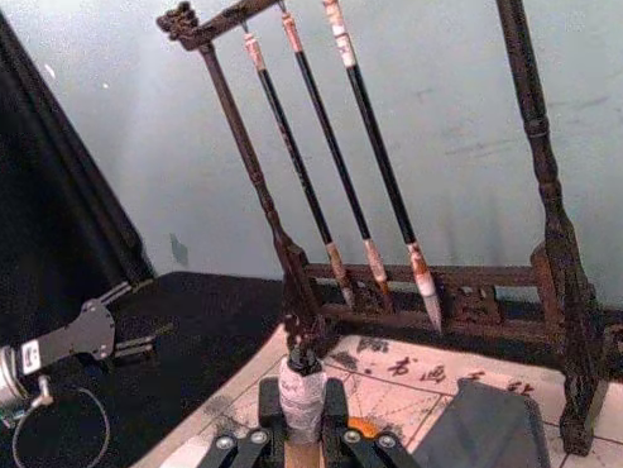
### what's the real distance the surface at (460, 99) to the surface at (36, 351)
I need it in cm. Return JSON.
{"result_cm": 45.4}

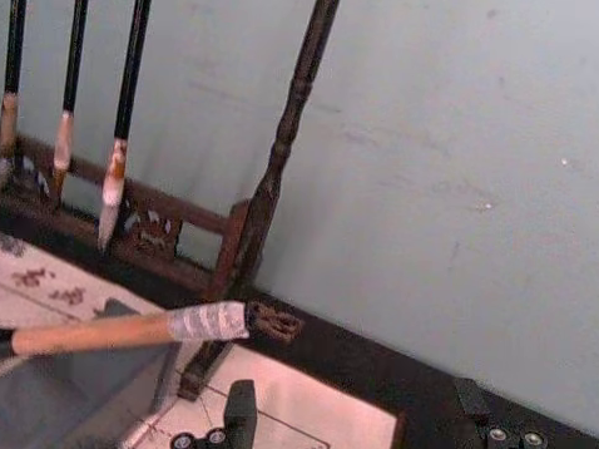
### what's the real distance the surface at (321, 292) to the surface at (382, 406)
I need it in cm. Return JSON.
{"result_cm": 12.5}

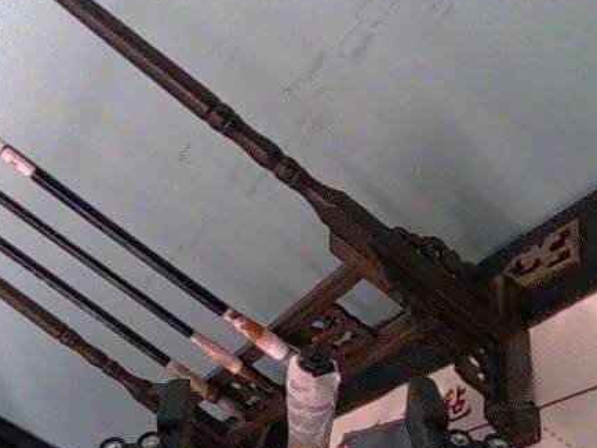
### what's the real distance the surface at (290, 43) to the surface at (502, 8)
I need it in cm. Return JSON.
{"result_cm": 12.4}

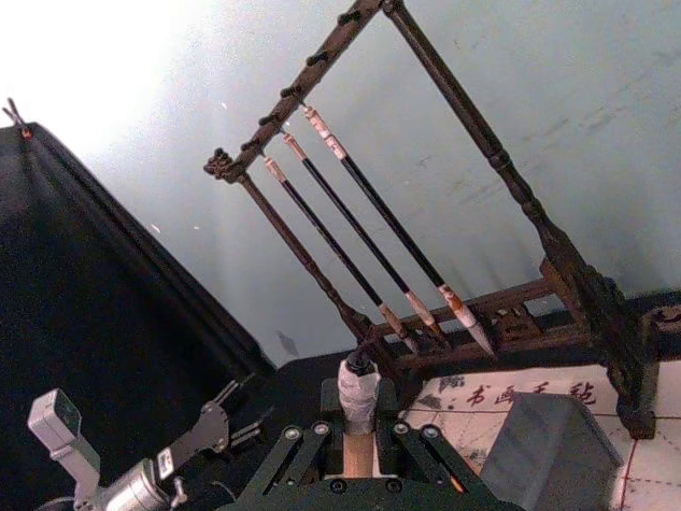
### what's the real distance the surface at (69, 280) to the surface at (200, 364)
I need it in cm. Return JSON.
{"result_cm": 34.8}

